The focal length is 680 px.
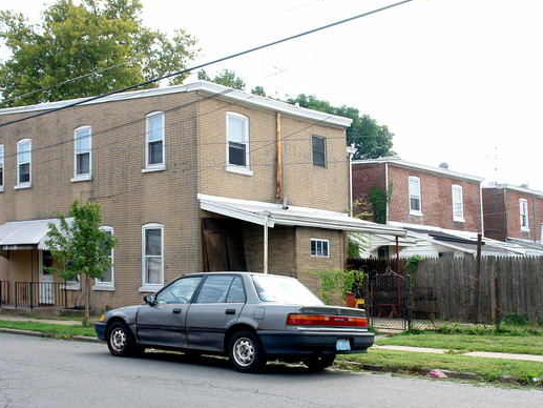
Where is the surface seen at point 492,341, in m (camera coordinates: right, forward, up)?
(4.53, 14.06, -2.82)

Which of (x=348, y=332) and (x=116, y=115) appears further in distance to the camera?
(x=116, y=115)

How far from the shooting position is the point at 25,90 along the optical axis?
124ft

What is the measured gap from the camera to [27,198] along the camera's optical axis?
24.0m

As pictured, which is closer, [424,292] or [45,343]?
[45,343]

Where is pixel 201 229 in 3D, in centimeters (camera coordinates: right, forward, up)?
(-198, 1896, -72)

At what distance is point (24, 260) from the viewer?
78.8 feet

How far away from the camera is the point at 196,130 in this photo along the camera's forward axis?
19.3 metres

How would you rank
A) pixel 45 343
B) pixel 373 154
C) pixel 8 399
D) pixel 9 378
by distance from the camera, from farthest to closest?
pixel 373 154 > pixel 45 343 > pixel 9 378 > pixel 8 399

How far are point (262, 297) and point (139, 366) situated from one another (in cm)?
233

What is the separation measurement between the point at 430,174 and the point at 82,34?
20318 millimetres

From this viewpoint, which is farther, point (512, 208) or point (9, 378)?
point (512, 208)

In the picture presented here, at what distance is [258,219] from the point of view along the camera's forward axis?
1723cm

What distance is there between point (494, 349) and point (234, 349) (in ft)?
17.9

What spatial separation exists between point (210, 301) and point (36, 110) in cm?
1530

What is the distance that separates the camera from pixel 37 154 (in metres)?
23.6

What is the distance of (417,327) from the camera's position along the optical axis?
54.4 ft

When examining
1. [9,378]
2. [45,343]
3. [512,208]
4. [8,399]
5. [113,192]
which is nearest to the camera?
[8,399]

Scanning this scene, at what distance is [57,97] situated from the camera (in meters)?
38.2

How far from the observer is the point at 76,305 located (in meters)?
21.6

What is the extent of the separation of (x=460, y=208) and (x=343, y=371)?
25.6 m

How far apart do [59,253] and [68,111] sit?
685cm

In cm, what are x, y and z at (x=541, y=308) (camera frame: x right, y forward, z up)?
(652, 1658, -253)
